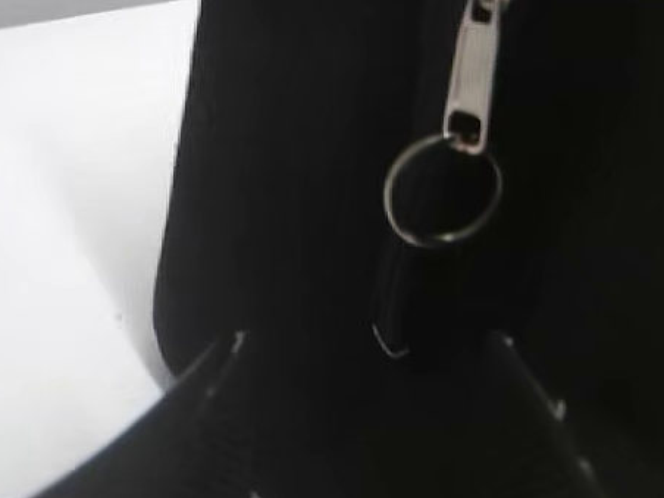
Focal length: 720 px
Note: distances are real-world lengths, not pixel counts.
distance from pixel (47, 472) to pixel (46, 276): 7.9 cm
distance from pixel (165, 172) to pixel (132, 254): 5.6 cm
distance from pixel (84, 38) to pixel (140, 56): 3.4 cm
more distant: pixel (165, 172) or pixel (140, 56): pixel (140, 56)
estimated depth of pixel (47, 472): 20.0 cm
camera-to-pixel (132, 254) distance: 27.0 cm
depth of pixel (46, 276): 25.7 cm
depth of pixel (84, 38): 39.9 cm
